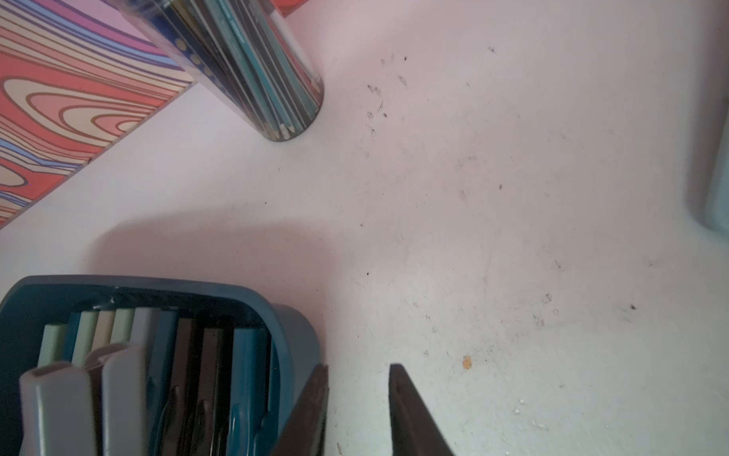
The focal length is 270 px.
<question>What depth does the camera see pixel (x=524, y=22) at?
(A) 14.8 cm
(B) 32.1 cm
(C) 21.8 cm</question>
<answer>(C) 21.8 cm</answer>
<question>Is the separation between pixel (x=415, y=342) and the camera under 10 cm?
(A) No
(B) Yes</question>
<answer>(A) No</answer>
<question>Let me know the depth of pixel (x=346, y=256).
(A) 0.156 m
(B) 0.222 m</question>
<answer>(B) 0.222 m</answer>
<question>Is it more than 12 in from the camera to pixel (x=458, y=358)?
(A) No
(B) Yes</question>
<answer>(A) No</answer>
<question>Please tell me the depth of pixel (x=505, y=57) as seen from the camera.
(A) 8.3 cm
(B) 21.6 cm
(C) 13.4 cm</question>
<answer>(B) 21.6 cm</answer>
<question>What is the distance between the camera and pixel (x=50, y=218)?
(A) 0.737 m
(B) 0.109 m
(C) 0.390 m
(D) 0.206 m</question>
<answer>(C) 0.390 m</answer>
